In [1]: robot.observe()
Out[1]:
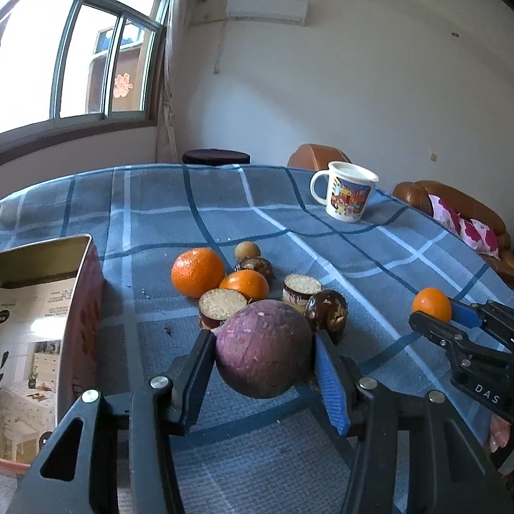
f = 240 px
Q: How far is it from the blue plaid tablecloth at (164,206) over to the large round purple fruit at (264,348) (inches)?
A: ~12.3 inches
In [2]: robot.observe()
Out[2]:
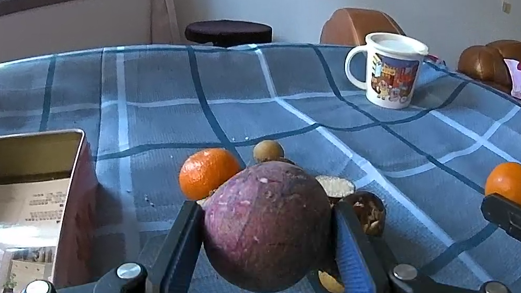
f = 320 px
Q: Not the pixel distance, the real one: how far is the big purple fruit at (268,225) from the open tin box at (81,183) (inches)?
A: ~6.1 inches
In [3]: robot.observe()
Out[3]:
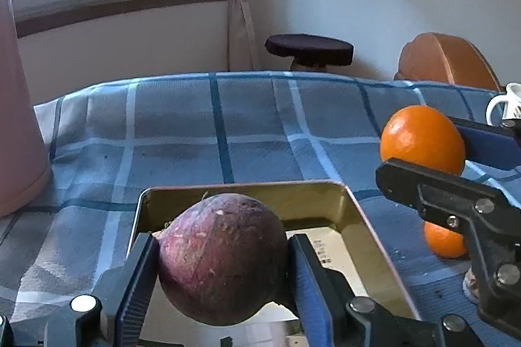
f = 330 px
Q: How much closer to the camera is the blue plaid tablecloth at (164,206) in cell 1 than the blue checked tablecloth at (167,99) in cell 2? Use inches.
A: 2.0 inches
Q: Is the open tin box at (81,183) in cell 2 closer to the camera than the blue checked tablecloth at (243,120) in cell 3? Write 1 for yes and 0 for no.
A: 1
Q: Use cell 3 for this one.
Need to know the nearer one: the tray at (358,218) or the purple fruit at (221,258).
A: the purple fruit
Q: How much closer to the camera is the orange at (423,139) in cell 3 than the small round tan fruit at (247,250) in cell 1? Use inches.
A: 5.7 inches
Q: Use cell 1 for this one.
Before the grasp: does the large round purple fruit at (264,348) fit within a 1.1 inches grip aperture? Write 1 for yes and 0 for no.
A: 0
